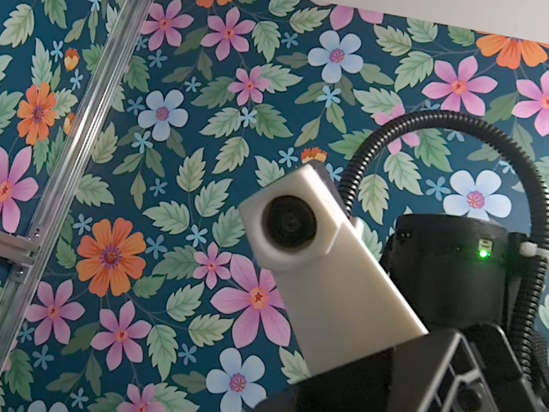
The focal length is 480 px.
Query: Could you figure out which of the point at (334, 251) and the point at (547, 118) is farther away?
Result: the point at (547, 118)
Query: Need depth of the point at (164, 100) from the camera.
Result: 80.1 centimeters
Query: What distance separates the point at (145, 147) from the camera?
Result: 78.2 centimeters
